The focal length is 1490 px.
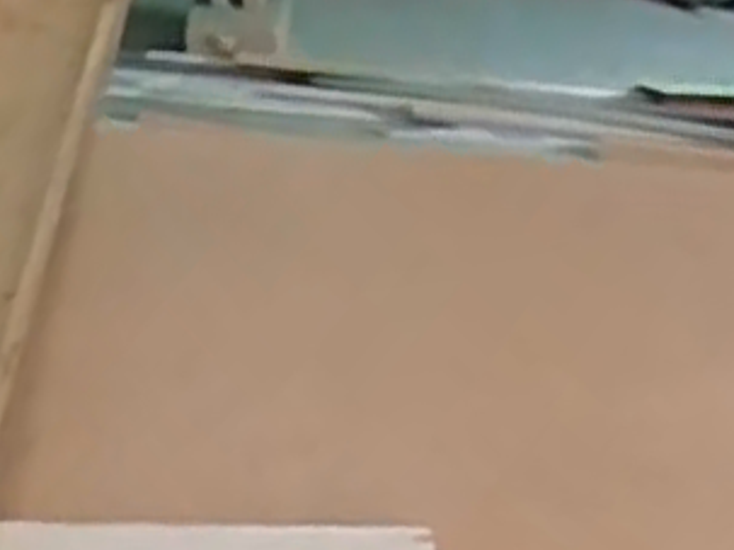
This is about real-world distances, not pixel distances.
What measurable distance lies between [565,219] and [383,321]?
0.196 metres

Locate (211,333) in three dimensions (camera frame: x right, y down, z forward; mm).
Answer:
(-134, 51, 1291)

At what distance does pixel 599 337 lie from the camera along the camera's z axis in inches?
48.00

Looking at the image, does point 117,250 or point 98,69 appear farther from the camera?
point 98,69

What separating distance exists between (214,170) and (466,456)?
1.448ft

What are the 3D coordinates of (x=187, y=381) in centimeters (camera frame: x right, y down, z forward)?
(-15.1, 9.0, 125.4)

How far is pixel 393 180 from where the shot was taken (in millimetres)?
1420

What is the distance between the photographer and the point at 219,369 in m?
1.262

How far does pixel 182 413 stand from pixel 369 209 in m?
0.290

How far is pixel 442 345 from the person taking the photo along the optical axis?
1316mm

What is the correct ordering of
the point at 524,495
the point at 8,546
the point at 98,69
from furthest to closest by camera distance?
the point at 98,69
the point at 524,495
the point at 8,546

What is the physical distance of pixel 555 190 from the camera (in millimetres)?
1400

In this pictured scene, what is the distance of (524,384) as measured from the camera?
1.191 metres

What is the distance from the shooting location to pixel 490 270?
1.342 metres

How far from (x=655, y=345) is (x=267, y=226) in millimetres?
386

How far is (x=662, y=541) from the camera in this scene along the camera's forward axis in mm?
998

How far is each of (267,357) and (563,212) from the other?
311 millimetres

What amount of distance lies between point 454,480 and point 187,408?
0.267m

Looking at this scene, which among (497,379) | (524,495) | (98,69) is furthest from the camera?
(98,69)

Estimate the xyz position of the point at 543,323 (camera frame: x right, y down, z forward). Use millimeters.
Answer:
(149, 41, 1258)

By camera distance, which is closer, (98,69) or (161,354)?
(161,354)

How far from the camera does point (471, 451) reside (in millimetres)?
1100
